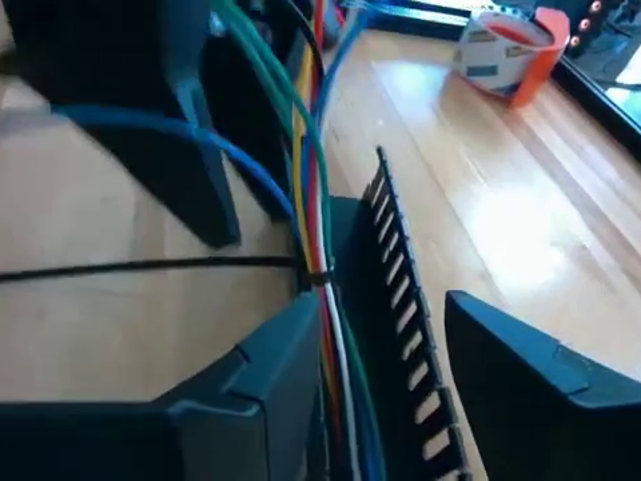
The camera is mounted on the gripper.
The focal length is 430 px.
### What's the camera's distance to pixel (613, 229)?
12.1 inches.

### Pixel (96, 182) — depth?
9.7 inches.

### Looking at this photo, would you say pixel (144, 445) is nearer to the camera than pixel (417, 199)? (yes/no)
Yes.

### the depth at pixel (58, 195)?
9.3 inches.

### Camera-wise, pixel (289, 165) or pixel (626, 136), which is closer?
Pixel (289, 165).

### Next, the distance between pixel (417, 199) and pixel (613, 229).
6.2 inches.

